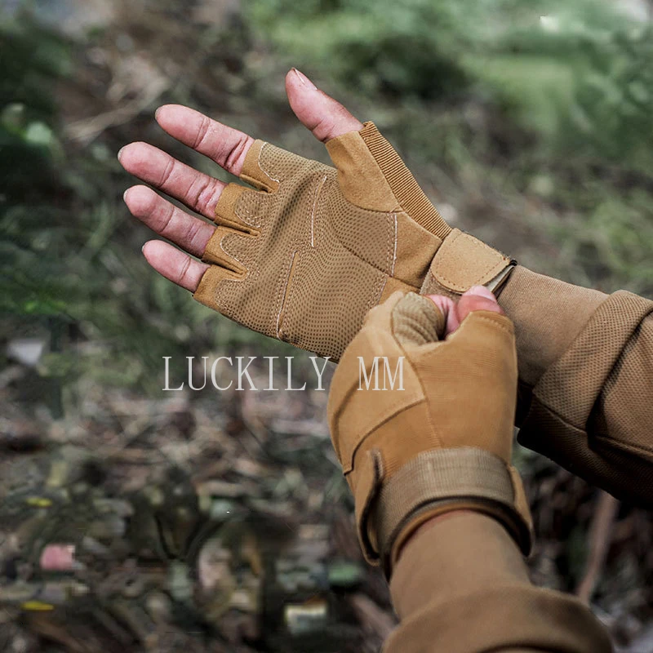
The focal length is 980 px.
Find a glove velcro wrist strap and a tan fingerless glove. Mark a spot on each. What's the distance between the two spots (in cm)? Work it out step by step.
Glove velcro wrist strap: pixel (435, 490), depth ~ 40.2 cm
Tan fingerless glove: pixel (331, 242), depth ~ 54.5 cm
Offset in the image plane ~ 12.1 cm
Depth offset = 54.5 - 40.2 = 14.3 cm
Total distance = sqrt(offset in the image plane**2 + depth offset**2) = sqrt(12.1**2 + 14.3**2) = 18.7 cm
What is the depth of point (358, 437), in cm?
43.2
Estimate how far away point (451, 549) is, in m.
0.38
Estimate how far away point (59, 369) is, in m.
0.71
